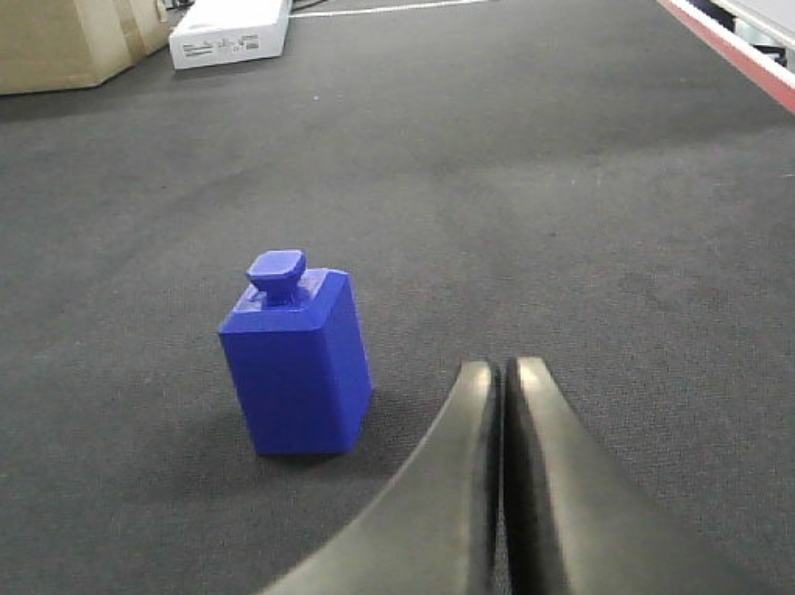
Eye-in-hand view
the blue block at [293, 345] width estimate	5.8 centimetres
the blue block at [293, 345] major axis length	9.2 centimetres
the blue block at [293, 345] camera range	32.0 centimetres
